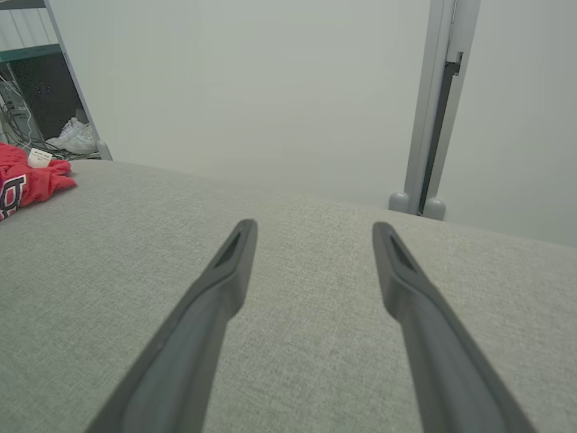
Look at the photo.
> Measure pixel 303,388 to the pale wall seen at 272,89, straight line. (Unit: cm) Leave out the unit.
56.5
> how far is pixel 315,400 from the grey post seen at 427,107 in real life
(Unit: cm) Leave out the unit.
48.5
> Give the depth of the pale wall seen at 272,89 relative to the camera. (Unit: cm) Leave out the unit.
59.7
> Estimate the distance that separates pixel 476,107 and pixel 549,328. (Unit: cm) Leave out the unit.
38.4
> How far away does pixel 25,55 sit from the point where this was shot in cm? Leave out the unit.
155.9
